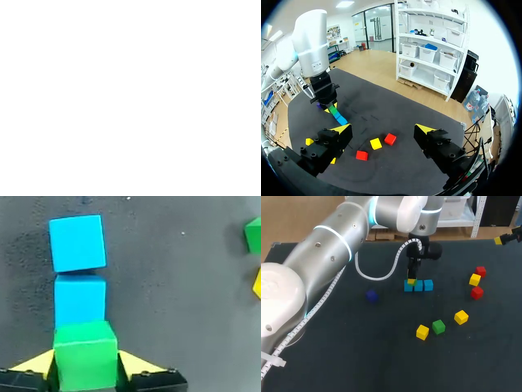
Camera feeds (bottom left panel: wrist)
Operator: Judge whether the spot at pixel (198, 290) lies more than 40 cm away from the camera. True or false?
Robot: false
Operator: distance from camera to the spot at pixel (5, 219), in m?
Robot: The depth is 0.115 m.
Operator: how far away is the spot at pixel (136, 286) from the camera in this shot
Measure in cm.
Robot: Maybe 15.6 cm.
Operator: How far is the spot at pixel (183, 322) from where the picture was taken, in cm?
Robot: The depth is 17.7 cm.
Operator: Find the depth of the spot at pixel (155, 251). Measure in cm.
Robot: It's about 15.5 cm away.
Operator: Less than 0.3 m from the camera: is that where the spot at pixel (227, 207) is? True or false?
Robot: true
